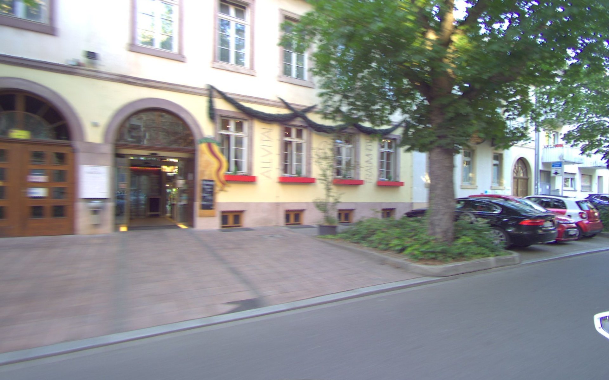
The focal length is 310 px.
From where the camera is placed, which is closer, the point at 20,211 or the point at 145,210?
the point at 20,211

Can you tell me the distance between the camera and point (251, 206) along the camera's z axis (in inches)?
430

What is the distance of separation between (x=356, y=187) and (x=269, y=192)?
401 centimetres

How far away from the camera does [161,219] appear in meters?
12.8

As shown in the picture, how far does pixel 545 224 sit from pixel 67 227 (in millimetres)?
13082

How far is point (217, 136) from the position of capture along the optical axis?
1103 centimetres

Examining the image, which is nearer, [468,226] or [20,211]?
[468,226]

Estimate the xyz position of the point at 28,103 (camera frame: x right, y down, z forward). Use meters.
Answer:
(-10.30, -3.18, 11.56)

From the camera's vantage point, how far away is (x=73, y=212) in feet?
28.2

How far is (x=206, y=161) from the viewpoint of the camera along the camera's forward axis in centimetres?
1012

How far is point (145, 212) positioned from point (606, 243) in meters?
18.7

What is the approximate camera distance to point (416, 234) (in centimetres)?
666

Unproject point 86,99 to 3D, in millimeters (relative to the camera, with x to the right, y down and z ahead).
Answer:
(-6043, -2432, 8552)

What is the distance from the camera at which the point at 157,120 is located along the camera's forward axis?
11.2 metres

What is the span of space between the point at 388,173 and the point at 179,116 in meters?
8.89

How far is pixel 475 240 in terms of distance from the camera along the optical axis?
24.1 feet

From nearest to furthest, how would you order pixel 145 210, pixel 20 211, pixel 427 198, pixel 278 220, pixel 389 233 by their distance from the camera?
1. pixel 427 198
2. pixel 389 233
3. pixel 20 211
4. pixel 278 220
5. pixel 145 210

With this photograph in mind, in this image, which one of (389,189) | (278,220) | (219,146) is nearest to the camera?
(219,146)

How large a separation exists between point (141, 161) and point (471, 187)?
1711 centimetres

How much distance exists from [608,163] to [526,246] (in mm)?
7885

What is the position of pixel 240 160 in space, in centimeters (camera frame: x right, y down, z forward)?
(-243, -113, 1142)

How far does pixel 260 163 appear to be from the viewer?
1109 cm

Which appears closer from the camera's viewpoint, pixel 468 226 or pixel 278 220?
pixel 468 226
